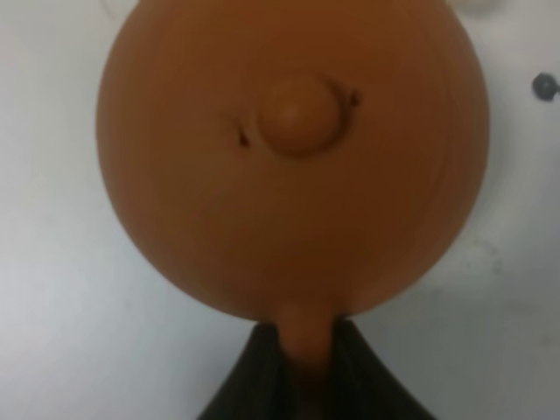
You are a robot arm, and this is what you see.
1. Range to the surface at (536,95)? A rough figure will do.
17 centimeters.
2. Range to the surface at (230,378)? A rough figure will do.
9 centimeters.
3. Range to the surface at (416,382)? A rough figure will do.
17 centimeters.
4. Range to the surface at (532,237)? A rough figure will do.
17 centimeters.
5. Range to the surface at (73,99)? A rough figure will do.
17 centimeters.
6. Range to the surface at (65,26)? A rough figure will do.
17 centimeters.
